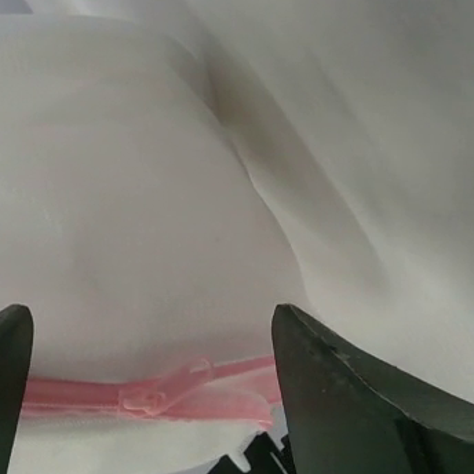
Relative to the pink zip pull ribbon at (59, 398), is the camera's pointing error a leftward one?
No
Taking x to grow rightward, would the offset dx = x_object - x_centre for the pink zip pull ribbon at (59, 398) be positive or negative?
Negative
